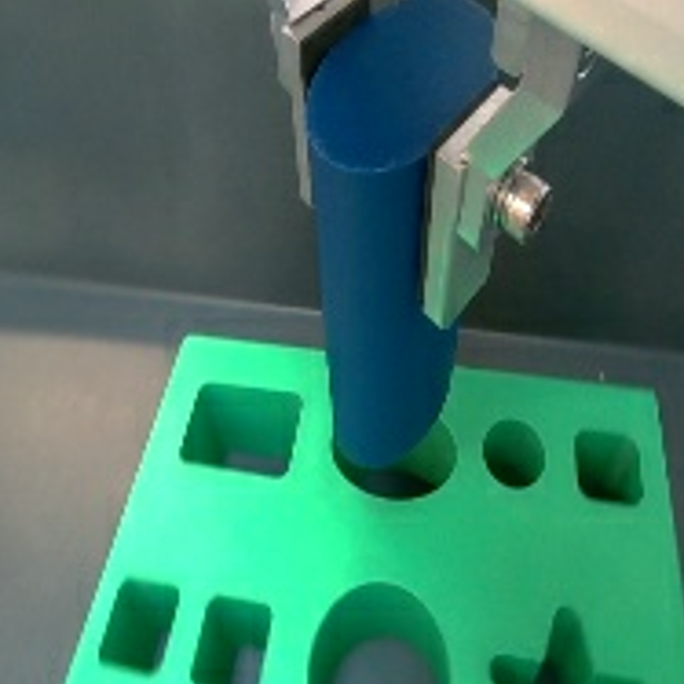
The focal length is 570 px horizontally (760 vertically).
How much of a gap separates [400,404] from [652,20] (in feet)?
0.37

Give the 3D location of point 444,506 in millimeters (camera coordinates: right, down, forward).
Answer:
(44, 53, 241)

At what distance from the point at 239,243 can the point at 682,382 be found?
10.57 inches

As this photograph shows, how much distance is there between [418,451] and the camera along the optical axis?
28.4 centimetres

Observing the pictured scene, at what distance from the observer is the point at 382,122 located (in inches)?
4.56

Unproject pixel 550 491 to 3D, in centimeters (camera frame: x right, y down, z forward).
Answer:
(8.9, 4.8, 23.9)

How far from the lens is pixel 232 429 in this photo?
0.31 meters

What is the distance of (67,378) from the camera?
1.185ft

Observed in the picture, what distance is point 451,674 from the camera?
208 millimetres

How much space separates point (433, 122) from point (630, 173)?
0.21 meters

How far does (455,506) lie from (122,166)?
0.824 feet

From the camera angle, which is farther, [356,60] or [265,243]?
[265,243]

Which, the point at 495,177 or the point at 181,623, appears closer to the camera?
the point at 495,177

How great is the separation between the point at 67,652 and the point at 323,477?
0.14 m

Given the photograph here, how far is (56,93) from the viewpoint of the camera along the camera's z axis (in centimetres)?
33.8

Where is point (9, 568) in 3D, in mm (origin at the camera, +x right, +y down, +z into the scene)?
(-175, 90, 302)

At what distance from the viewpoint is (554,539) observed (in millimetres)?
229

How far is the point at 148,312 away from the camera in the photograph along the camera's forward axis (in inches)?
15.04

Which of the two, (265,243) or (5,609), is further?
(265,243)

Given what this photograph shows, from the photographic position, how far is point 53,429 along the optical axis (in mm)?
343

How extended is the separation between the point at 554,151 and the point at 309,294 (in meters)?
0.16

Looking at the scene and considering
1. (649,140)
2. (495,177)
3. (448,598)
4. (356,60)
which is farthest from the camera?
(649,140)

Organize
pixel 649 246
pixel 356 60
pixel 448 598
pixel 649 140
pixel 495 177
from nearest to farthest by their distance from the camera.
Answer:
pixel 495 177
pixel 356 60
pixel 448 598
pixel 649 140
pixel 649 246
